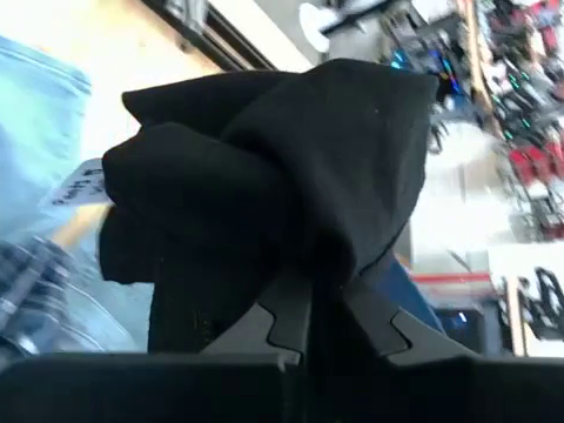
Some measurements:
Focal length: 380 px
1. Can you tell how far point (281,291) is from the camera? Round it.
8 cm
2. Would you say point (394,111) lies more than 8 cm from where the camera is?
yes
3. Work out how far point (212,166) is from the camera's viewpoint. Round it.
11 cm
